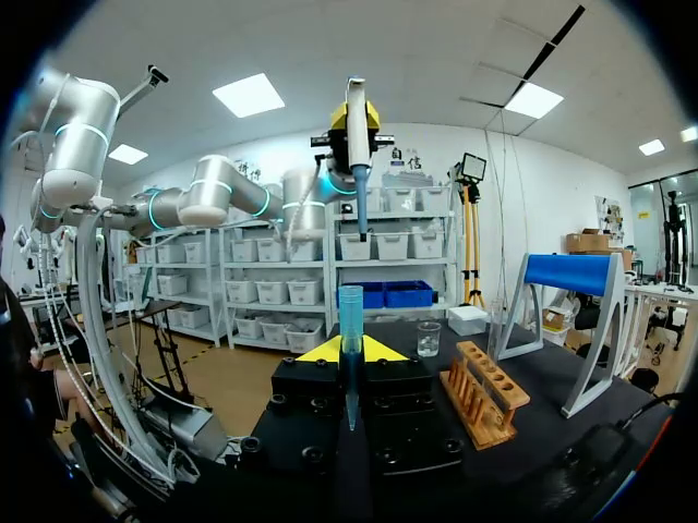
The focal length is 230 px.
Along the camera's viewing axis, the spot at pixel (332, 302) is 6.7 ft out.
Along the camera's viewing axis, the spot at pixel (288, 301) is 7.3 ft out.
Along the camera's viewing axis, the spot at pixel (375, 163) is 8.3 ft out.
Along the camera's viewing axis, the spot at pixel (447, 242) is 7.6 ft out.
